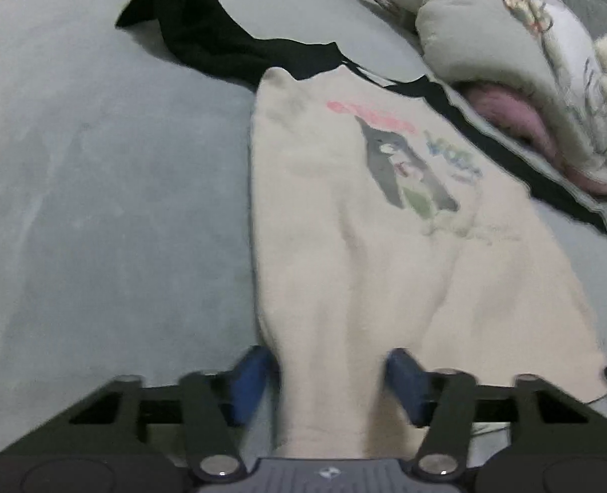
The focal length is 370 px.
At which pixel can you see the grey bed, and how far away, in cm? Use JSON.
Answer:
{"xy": [87, 197], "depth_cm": 16.4}

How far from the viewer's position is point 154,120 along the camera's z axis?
0.717 feet

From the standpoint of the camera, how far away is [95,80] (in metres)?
0.22

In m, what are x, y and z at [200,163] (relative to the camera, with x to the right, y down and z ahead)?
(-0.061, -0.049, 0.210)

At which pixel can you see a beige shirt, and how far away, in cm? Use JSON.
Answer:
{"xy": [388, 232], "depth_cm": 22.9}

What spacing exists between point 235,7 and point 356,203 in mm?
412

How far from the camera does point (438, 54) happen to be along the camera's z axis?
672 mm

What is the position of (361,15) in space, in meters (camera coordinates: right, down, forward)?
(0.137, -0.602, 0.822)

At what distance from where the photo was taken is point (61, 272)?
0.14m

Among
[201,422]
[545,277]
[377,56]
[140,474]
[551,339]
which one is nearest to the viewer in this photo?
[140,474]

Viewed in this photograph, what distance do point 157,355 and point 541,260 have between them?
351mm

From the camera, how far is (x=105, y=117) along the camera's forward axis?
7.98 inches

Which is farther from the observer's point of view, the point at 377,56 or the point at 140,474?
the point at 377,56

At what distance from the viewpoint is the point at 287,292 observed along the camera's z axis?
0.17m

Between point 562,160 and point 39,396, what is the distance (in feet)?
3.02

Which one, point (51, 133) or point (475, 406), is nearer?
point (475, 406)

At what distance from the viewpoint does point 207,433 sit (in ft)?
0.23

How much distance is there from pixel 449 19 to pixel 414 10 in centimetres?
26.9

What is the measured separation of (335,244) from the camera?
199 millimetres
